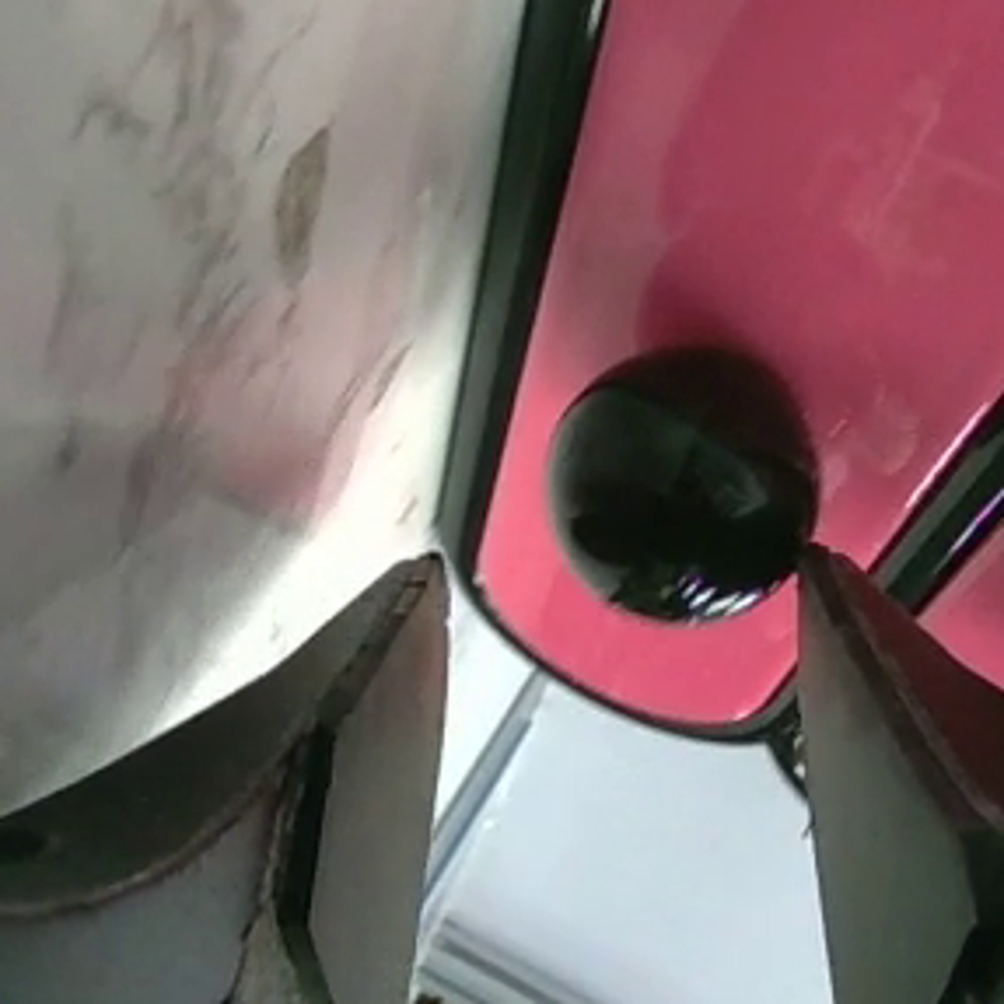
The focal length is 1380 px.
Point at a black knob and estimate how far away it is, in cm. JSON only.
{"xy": [676, 460], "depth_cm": 14.4}
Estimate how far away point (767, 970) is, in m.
0.790
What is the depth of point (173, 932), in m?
0.062
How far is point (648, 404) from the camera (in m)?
0.145
